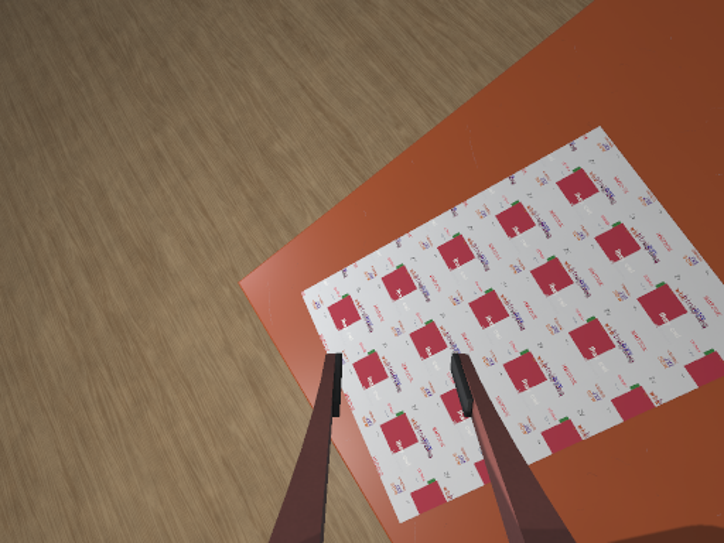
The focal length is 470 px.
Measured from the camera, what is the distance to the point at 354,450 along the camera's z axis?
390 millimetres

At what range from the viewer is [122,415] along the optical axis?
3.847 feet

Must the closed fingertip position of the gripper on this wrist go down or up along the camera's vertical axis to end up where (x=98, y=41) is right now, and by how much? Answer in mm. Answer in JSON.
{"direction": "up", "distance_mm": 769}

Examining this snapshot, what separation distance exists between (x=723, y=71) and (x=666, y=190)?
4.32 inches

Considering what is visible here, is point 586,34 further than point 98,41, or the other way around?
point 98,41

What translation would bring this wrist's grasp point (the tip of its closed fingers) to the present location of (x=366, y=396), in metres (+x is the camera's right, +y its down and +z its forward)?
(-0.005, 0.083, 0.273)

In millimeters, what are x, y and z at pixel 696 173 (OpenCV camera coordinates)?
(261, -77, 364)

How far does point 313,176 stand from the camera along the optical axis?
46.17 inches

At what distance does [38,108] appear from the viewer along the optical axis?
152.2 centimetres

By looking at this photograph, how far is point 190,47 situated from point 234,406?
3.451 feet

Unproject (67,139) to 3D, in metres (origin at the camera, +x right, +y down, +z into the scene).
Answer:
(-0.918, -0.412, 1.452)

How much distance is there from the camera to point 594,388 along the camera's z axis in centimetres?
35.0

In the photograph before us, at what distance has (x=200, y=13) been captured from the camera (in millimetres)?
1413

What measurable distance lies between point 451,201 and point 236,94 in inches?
42.39

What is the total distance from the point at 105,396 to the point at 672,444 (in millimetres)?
1253

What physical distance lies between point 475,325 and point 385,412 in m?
0.104

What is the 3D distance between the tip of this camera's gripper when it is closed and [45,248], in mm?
1567

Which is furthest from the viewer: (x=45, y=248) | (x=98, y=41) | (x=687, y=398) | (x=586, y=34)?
(x=98, y=41)

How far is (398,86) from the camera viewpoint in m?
1.162

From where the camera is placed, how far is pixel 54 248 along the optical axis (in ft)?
4.476

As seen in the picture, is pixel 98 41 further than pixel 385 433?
Yes

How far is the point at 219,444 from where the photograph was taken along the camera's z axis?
42.56 inches

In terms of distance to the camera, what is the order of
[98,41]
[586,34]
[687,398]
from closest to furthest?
[687,398], [586,34], [98,41]

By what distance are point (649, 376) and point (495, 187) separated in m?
0.189

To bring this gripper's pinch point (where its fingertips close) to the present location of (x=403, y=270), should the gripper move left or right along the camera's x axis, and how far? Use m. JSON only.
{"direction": "right", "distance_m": 0.028}

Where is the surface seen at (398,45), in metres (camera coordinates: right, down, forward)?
(0.092, -0.575, 1.189)

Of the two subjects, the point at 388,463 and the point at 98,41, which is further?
the point at 98,41
